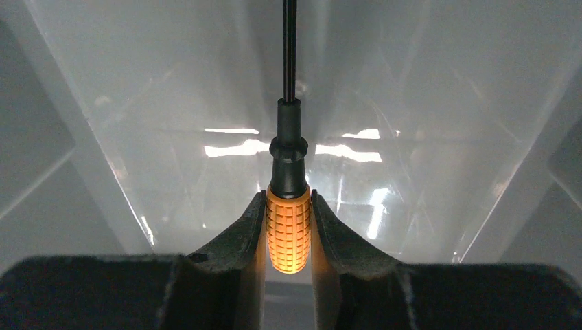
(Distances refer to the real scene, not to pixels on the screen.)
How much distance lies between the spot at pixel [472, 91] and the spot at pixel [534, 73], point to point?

Somewhere around 2.5 cm.

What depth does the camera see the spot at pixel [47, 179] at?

The camera is 15.3 cm from the spot at pixel [47, 179].

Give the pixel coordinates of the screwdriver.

[288, 230]

